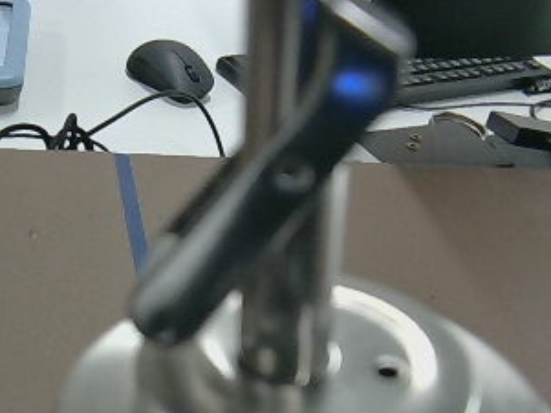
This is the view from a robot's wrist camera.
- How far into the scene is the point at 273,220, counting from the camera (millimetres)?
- About 135 mm from the camera.
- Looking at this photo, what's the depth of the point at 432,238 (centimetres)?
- About 57.5 cm from the camera.
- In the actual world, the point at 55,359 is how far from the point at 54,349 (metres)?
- 0.006 m
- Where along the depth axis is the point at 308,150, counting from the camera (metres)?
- The depth is 0.132 m.
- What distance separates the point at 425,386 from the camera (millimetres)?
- It's roughly 154 mm from the lens.
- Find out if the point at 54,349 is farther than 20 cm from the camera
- yes
